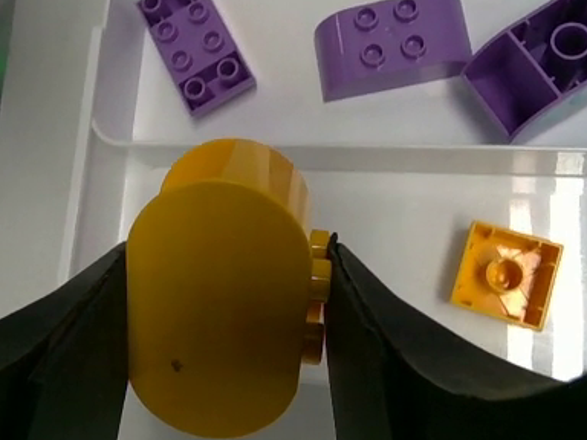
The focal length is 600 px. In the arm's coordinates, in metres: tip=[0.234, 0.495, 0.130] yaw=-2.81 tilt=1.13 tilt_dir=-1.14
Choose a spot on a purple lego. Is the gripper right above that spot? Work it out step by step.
Purple lego: pixel (211, 74)
Spot straight below the gripper: (232, 257)
Offset right in the image ≈ -0.035 m
Offset up in the image ≈ 0.092 m
Image right, in the arm's axes = (cos(yaw), sin(yaw)) = (cos(-2.81), sin(-2.81)) = (-0.946, -0.326)
Image up, in the arm's axes = (-sin(yaw), cos(yaw)) = (0.326, -0.946)
Move = offset right * image right + offset up * image up = -0.035 * (-0.946, -0.326) + 0.092 * (0.326, -0.946) = (0.063, -0.076) m
New position = tip + move = (0.234, 0.495) + (0.063, -0.076) = (0.297, 0.419) m
Length of the move = sqrt(0.063^2 + (-0.076)^2) = 0.099 m
Lined up (within 0.02 m)? 0.099 >= 0.02, so no
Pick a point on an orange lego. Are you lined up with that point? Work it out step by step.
Orange lego: pixel (506, 277)
Spot straight below the gripper: (232, 257)
Offset right in the image ≈ 0.080 m
Offset up in the image ≈ 0.001 m
Image right, in the arm's axes = (cos(yaw), sin(yaw)) = (cos(-2.81), sin(-2.81)) = (-0.946, -0.326)
Image up, in the arm's axes = (-sin(yaw), cos(yaw)) = (0.326, -0.946)
Move = offset right * image right + offset up * image up = 0.080 * (-0.946, -0.326) + 0.001 * (0.326, -0.946) = (-0.075, -0.027) m
New position = tip + move = (0.234, 0.495) + (-0.075, -0.027) = (0.159, 0.468) m
Length of the move = sqrt((-0.075)^2 + (-0.027)^2) = 0.080 m
Lined up (within 0.02 m)? 0.080 >= 0.02, so no
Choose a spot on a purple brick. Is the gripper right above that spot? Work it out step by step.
Purple brick: pixel (407, 40)
Spot straight below the gripper: (232, 257)
Offset right in the image ≈ 0.049 m
Offset up in the image ≈ 0.093 m
Image right, in the arm's axes = (cos(yaw), sin(yaw)) = (cos(-2.81), sin(-2.81)) = (-0.946, -0.326)
Image up, in the arm's axes = (-sin(yaw), cos(yaw)) = (0.326, -0.946)
Move = offset right * image right + offset up * image up = 0.049 * (-0.946, -0.326) + 0.093 * (0.326, -0.946) = (-0.016, -0.104) m
New position = tip + move = (0.234, 0.495) + (-0.016, -0.104) = (0.218, 0.391) m
Length of the move = sqrt((-0.016)^2 + (-0.104)^2) = 0.105 m
Lined up (within 0.02 m)? 0.105 >= 0.02, so no
